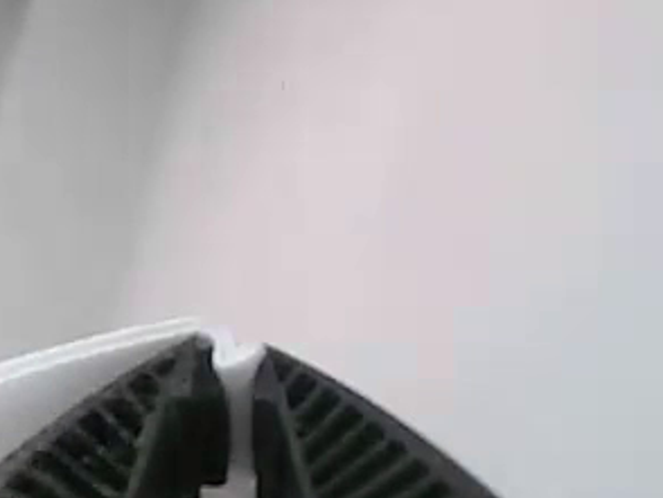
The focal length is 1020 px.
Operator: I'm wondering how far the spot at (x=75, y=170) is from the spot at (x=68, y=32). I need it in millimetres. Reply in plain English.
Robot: 176 mm or so.
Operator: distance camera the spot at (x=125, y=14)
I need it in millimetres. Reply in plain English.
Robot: It's about 1240 mm away.
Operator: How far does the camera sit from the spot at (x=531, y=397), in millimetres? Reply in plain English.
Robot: Estimated at 420 mm.
